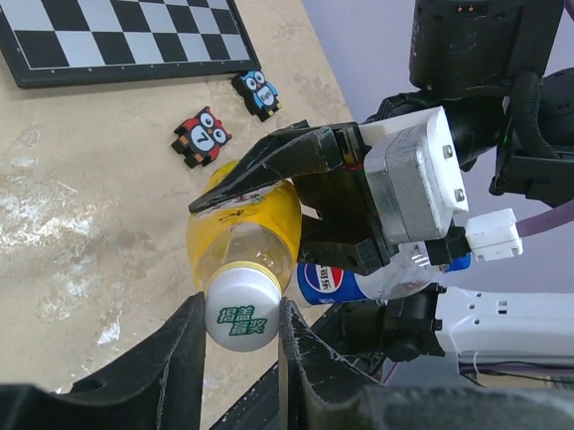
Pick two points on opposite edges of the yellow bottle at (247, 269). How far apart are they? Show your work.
Physical size ≈ 5.1 cm
Endpoints: (195, 281), (296, 259)
Size in pixels = √((296 − 195)² + (281 − 259)²) = 103 px
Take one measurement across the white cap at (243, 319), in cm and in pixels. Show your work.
Physical size ≈ 3.4 cm
Endpoints: (243, 266), (243, 351)
Size in pixels = 351 − 266 = 85 px
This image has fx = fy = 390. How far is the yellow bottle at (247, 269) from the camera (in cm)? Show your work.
Distance from the camera = focal length × physical size / size in pixels = 390 × 5.1 / 103 = 19.3 cm
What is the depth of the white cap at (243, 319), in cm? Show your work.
Distance from the camera = focal length × physical size / size in pixels = 390 × 3.4 / 85 = 15.6 cm
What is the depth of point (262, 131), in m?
0.545
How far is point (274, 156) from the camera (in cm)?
22.9
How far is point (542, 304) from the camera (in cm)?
40.0
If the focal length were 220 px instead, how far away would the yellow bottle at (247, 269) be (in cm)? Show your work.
Distance from the camera = focal length × physical size / size in pixels = 220 × 5.1 / 103 = 10.9 cm
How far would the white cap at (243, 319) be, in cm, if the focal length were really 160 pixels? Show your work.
Distance from the camera = focal length × physical size / size in pixels = 160 × 3.4 / 85 = 6.4 cm
